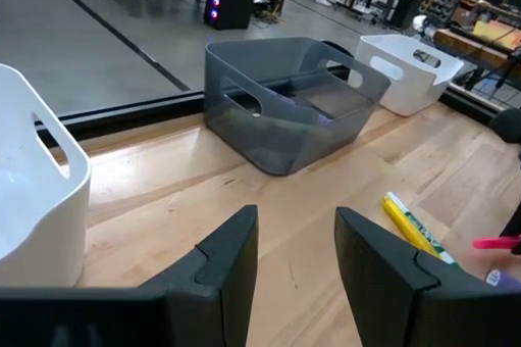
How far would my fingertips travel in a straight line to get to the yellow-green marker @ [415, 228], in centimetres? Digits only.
23.4
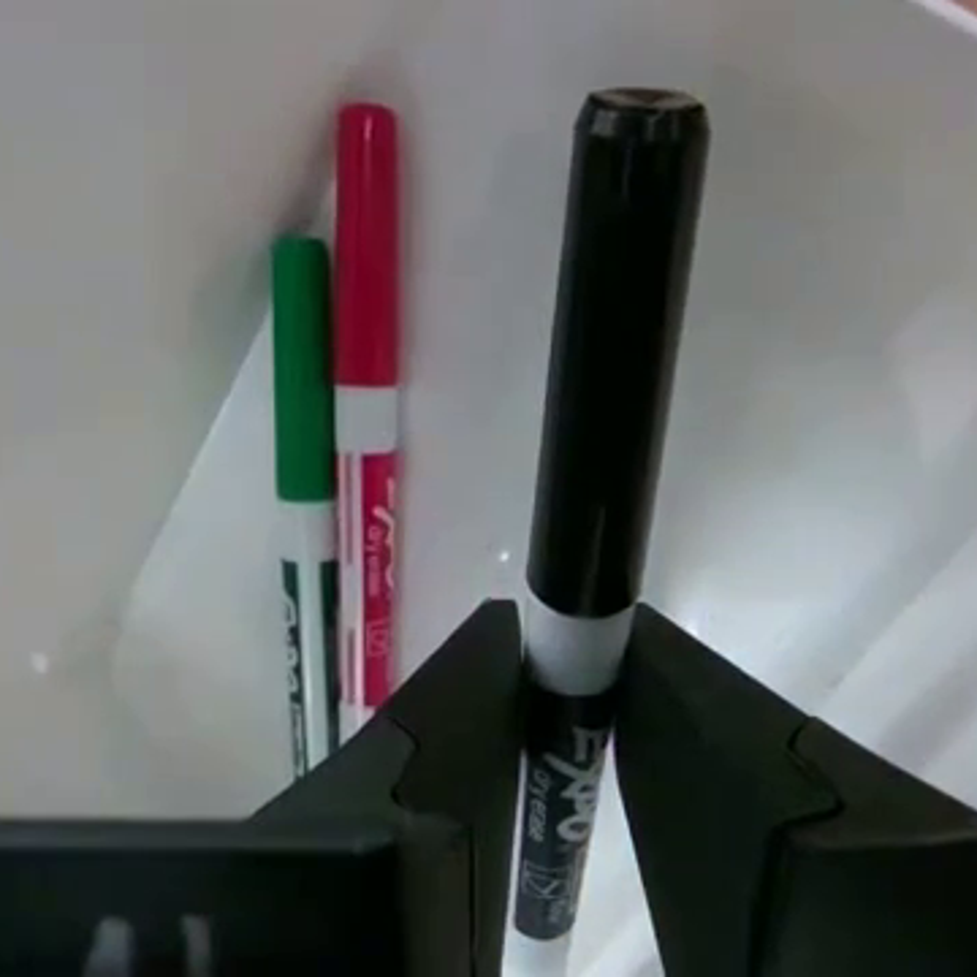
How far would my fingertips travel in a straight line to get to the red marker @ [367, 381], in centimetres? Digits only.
6.6
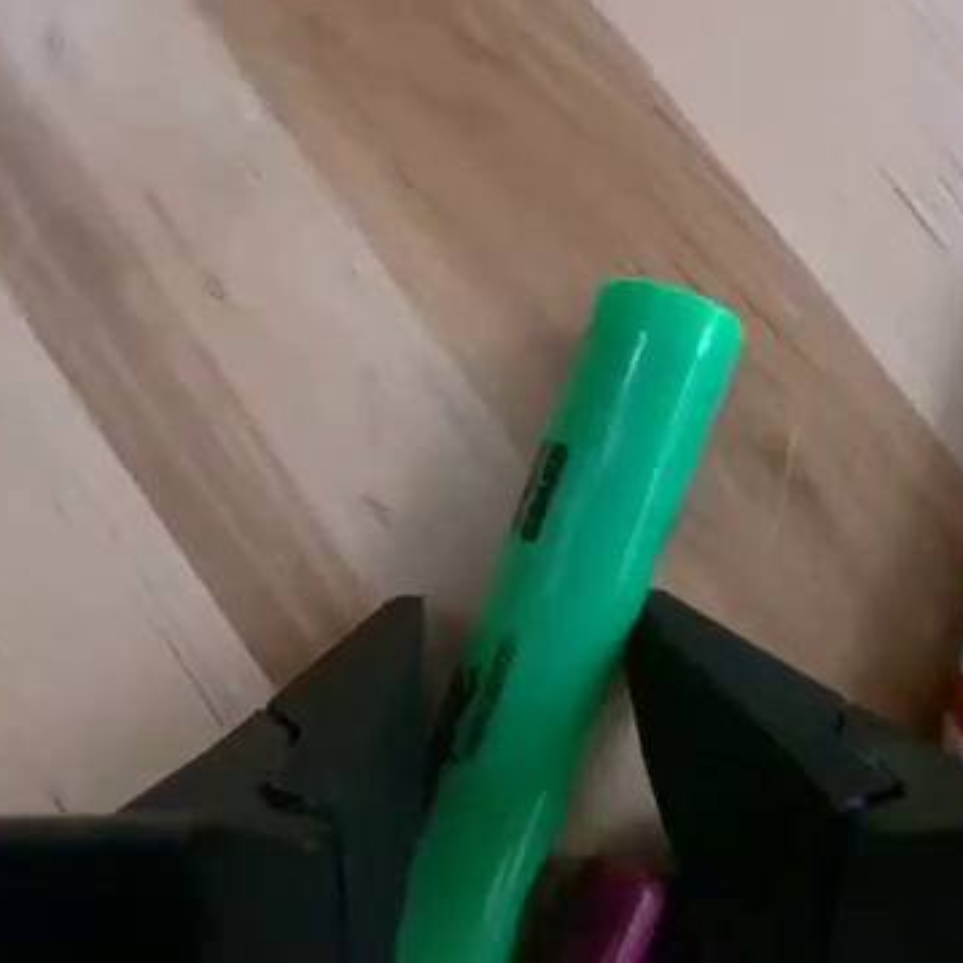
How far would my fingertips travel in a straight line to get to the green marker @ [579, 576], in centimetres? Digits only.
2.5
